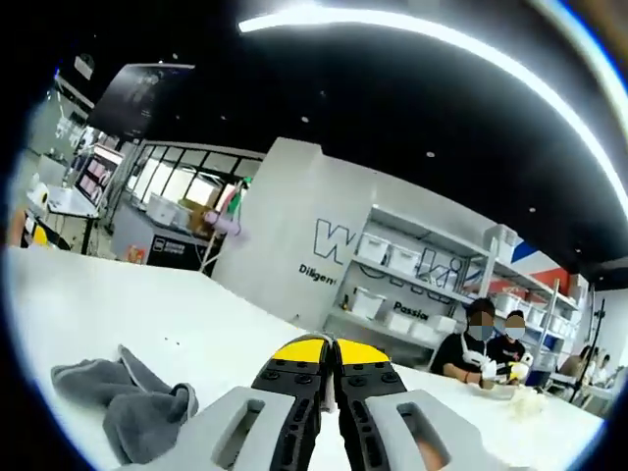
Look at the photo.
How long would a straight line from the spot at 412,183 to the spot at 222,170 be (feet)? Digits only.

12.0

How far away does the spot at 412,183 sit from the point where this was shot (feet)? Digits only.

8.9

The spot at 310,152 — depth (feet)? Digits only.

9.2

Based on this photo, what's the distance between the spot at 301,304 and the spot at 310,152 (feet)? Digits only.

7.0

Range to the spot at 210,273 (feet)? Digits only.

8.8

I'd like to know the distance between the spot at 337,264 and the spot at 210,273. Measure in feet. Digits only.

6.0

Is it the spot at 222,170 or the spot at 477,357 that's closer to the camera?

spot at 477,357

